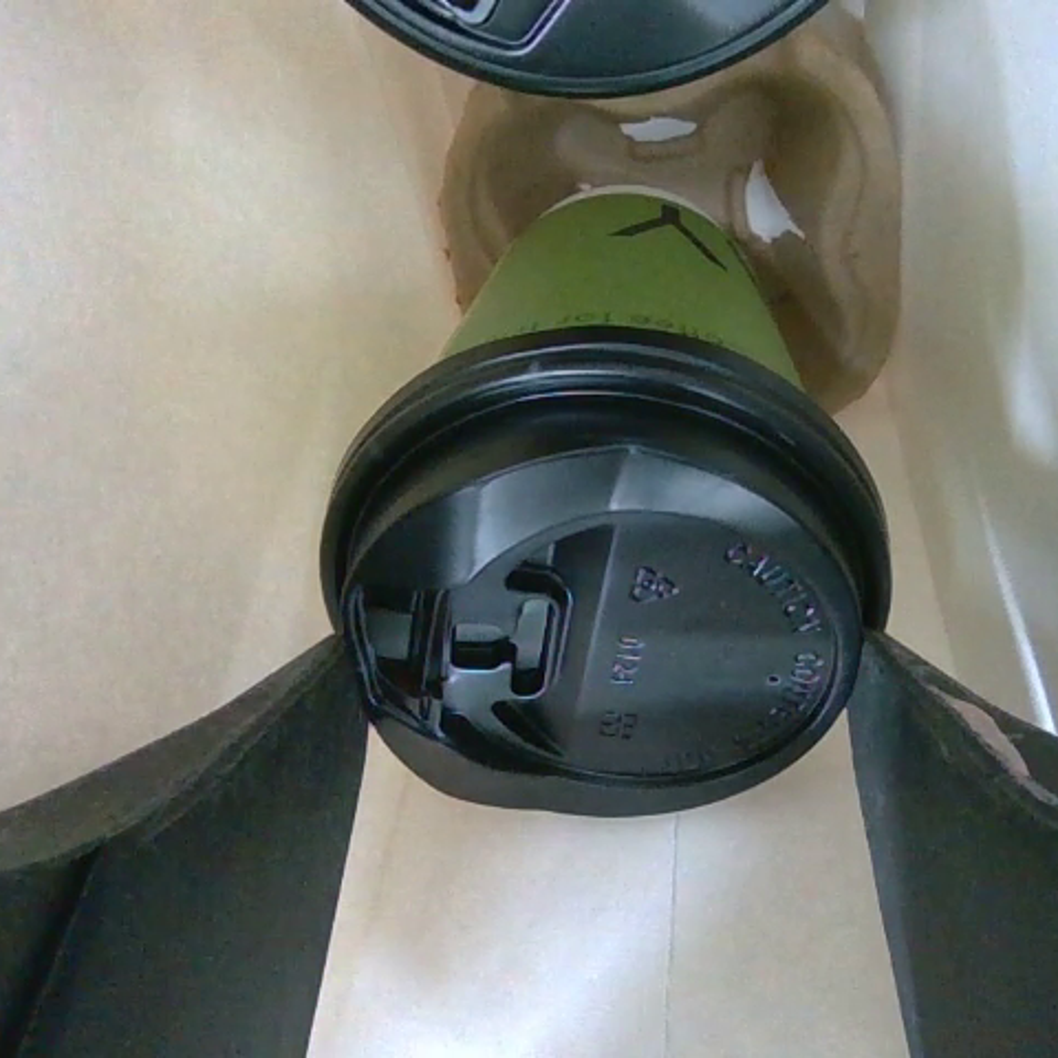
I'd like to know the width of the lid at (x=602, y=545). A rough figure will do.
80 millimetres
